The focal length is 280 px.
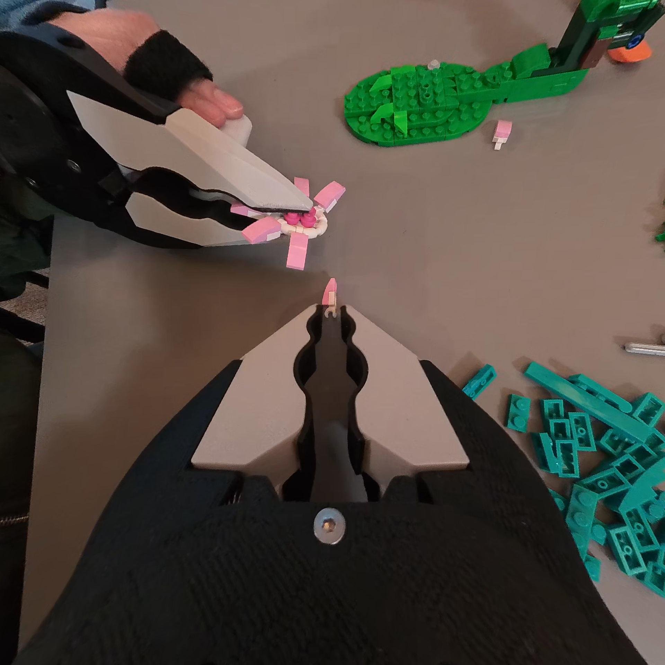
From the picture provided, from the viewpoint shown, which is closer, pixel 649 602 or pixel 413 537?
pixel 413 537

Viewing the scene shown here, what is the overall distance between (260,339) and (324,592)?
0.432 ft

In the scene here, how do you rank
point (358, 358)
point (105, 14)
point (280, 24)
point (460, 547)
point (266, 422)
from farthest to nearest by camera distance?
point (280, 24)
point (105, 14)
point (358, 358)
point (266, 422)
point (460, 547)

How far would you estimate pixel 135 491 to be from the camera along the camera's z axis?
0.06 meters

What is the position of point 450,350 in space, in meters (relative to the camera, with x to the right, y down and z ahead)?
(0.061, 0.009, 0.146)

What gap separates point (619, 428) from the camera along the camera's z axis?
0.12 meters

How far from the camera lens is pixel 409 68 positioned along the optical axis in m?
0.19

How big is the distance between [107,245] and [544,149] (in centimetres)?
29.4

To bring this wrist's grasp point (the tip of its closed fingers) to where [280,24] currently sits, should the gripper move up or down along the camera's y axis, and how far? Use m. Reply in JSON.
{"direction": "up", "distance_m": 0.246}

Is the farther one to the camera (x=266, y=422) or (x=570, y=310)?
(x=570, y=310)

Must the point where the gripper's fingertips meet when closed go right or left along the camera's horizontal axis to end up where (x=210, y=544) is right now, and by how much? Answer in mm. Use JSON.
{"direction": "left", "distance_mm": 21}

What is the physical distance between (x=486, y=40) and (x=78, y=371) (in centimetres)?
35.5

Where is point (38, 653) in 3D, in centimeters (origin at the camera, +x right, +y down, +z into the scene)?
(-4.2, 4.6, 4.0)

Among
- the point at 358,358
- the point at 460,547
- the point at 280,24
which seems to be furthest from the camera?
the point at 280,24

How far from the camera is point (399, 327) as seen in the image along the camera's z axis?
153 millimetres

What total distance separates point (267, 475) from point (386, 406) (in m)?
0.04

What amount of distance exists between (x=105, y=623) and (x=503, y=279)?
0.597 ft

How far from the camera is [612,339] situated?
0.445 ft

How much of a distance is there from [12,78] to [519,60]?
0.825ft

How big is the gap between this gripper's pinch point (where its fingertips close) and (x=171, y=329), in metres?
0.10

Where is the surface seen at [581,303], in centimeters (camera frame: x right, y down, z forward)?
(12.7, -1.5, 14.2)

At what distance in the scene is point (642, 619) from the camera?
10.8 cm

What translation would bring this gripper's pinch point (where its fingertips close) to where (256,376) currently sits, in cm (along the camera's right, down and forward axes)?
(-2.4, 2.8, -6.4)

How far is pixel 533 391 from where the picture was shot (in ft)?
0.44

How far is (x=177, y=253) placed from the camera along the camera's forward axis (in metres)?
0.19

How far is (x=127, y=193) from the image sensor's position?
15.4cm

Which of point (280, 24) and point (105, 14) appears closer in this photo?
point (105, 14)
